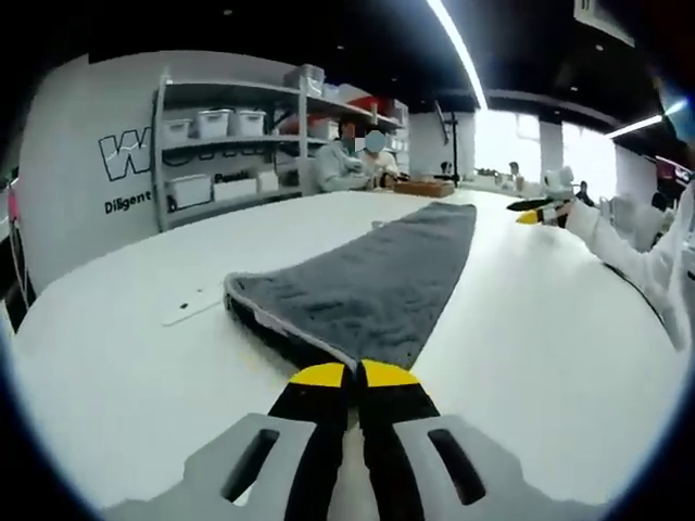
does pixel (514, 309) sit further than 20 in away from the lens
No.
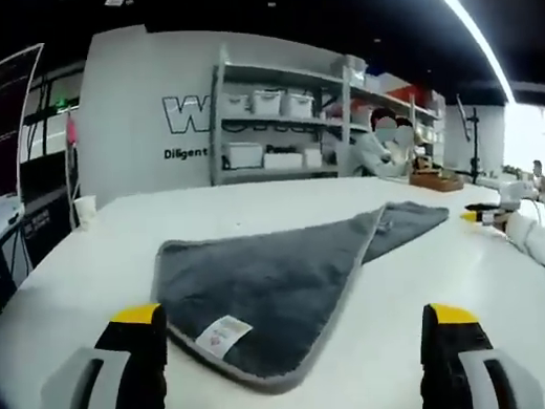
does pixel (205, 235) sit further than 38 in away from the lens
No.
